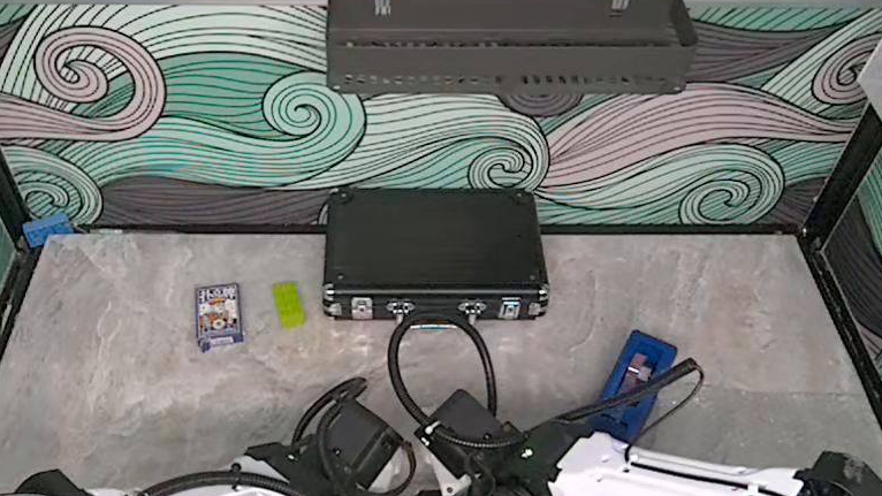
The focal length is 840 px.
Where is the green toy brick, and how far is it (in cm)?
(287, 297), 114.0 cm
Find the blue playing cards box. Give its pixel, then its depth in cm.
(214, 306), 112.5 cm
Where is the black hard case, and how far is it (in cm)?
(407, 254), 114.6 cm
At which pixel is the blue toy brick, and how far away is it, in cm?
(38, 233), 124.6 cm
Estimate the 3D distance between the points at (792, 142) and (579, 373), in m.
0.463
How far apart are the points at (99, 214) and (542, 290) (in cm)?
67.3
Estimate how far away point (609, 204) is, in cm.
125.1
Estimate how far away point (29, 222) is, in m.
1.252
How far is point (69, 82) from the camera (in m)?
1.099
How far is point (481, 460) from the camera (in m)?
0.708
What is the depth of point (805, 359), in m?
1.093
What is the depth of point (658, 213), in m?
1.268
